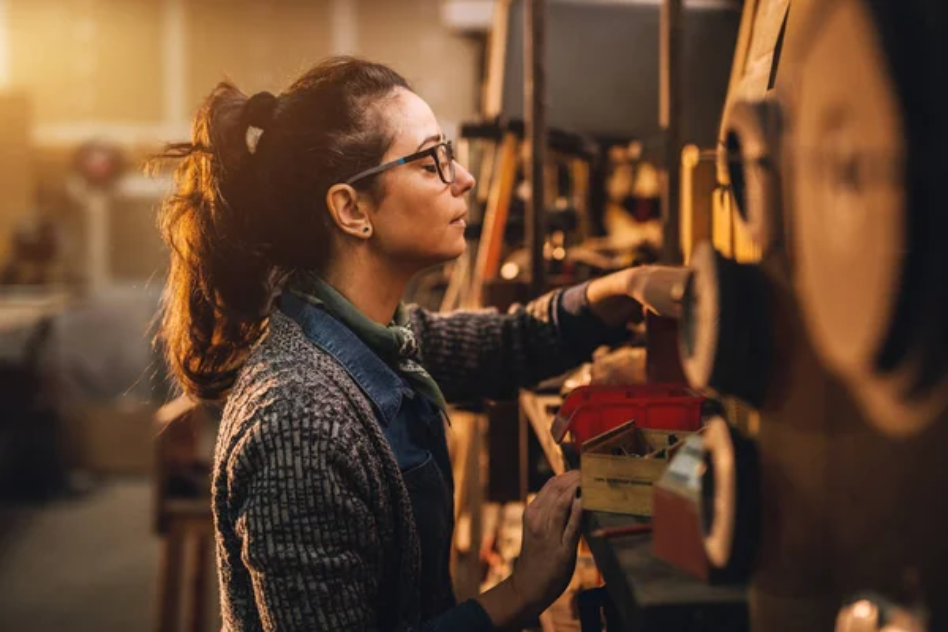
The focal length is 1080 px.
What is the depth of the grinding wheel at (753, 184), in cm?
89.4
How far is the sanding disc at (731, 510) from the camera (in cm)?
90.7
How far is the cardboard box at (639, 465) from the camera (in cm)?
118.4
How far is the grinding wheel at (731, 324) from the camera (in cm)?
90.1
